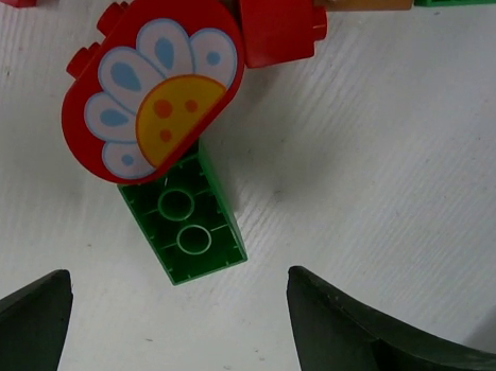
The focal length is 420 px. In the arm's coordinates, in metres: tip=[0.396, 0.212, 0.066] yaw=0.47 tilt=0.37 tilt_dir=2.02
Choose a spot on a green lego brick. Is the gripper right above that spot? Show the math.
Green lego brick: pixel (181, 210)
Where the gripper would land: (179, 253)
Gap right in the picture ≈ 0.001 m
Gap up in the picture ≈ 0.018 m
Picture right, in the arm's axes = (cos(yaw), sin(yaw)) = (cos(0.47), sin(0.47)) = (0.892, 0.453)
Picture up, in the arm's axes = (-sin(yaw), cos(yaw)) = (-0.453, 0.892)
Move = gap right × picture right + gap up × picture up = 0.001 × (0.892, 0.453) + 0.018 × (-0.453, 0.892) = (-0.007, 0.017) m
New position = tip + move = (0.396, 0.212) + (-0.007, 0.017) = (0.389, 0.229) m
Distance to move = √((-0.007)² + 0.017²) = 0.018 m
Lined up (within 0.02 m)? 0.018 < 0.02, so yes
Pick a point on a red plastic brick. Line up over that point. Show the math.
Red plastic brick: pixel (281, 23)
Where the gripper would land: (179, 253)
Gap right in the picture ≈ 0.030 m
Gap up in the picture ≈ 0.081 m
Picture right, in the arm's axes = (cos(yaw), sin(yaw)) = (cos(0.47), sin(0.47)) = (0.892, 0.453)
Picture up, in the arm's axes = (-sin(yaw), cos(yaw)) = (-0.453, 0.892)
Move = gap right × picture right + gap up × picture up = 0.030 × (0.892, 0.453) + 0.081 × (-0.453, 0.892) = (-0.010, 0.086) m
New position = tip + move = (0.396, 0.212) + (-0.010, 0.086) = (0.386, 0.298) m
Distance to move = √((-0.010)² + 0.086²) = 0.087 m
Lined up to begin with (within 0.02 m)? 0.087 ≥ 0.02, so no
